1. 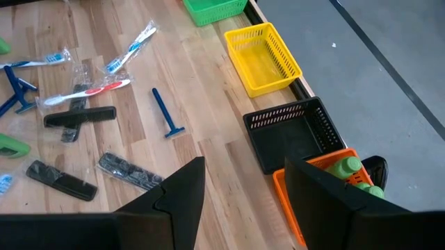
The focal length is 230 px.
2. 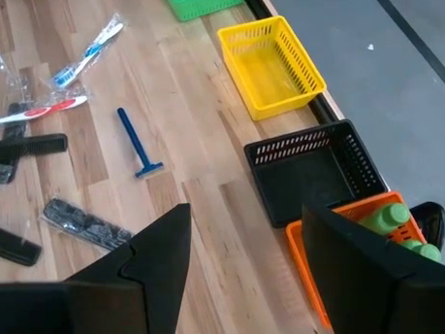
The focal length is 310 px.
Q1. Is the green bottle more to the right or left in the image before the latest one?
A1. Right

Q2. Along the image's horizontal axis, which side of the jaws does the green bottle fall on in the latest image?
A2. Right

